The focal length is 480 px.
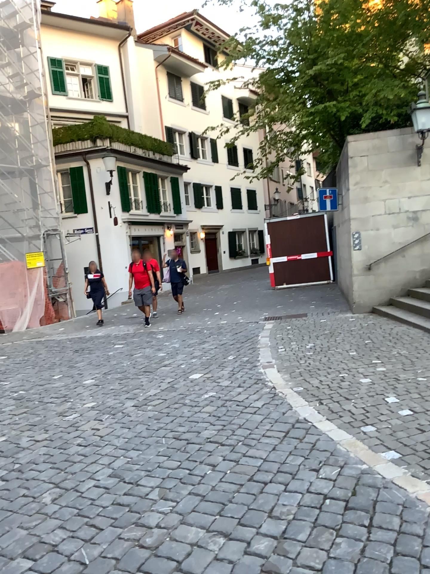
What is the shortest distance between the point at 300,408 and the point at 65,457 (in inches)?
78.1

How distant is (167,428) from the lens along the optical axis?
3965mm

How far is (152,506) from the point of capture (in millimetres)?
2727

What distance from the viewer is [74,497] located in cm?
290

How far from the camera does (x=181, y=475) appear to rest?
121 inches

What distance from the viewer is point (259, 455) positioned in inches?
130

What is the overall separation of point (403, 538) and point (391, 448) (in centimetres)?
100

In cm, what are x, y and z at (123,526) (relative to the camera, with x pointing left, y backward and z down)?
(49, -255, 132)

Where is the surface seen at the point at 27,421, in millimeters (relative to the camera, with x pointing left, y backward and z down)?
(1730, -4402, 1300)

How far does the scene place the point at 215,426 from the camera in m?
3.94

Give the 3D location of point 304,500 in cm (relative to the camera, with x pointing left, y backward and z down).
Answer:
(-50, -265, 122)

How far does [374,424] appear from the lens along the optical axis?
3.64 m

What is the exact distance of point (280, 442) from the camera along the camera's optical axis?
3.50m

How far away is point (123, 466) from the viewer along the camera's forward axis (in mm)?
3291
